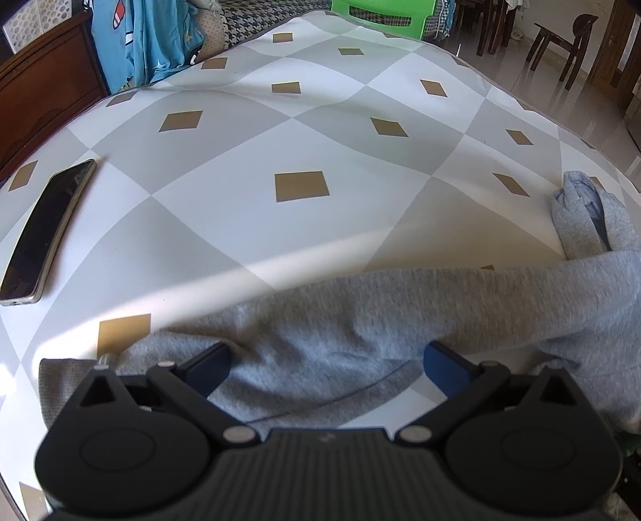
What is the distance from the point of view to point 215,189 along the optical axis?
0.747 feet

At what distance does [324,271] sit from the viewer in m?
0.198

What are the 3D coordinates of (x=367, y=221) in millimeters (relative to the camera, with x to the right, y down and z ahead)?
(32, -42, 226)

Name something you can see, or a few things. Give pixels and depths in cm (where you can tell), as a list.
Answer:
- checked worktop [240,209]: 22.0 cm
- diamond-patterned cloth [304,132]: 30.2 cm
- phone [44,233]

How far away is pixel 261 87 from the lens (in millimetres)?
388

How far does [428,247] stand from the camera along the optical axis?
222 mm

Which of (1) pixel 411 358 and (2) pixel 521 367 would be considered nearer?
(1) pixel 411 358

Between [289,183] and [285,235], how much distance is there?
2.39 inches

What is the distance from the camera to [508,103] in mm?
461

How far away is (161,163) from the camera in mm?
235

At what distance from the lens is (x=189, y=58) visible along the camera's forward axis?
39.2 cm

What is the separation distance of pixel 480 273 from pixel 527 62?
293.0cm

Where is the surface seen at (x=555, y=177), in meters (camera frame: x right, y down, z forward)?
(0.357, -0.153, 0.345)

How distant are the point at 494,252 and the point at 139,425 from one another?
26.5cm

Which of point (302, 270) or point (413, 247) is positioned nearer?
point (302, 270)

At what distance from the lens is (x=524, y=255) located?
0.230 meters

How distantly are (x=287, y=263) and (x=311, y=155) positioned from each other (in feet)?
0.450

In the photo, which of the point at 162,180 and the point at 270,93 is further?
the point at 270,93
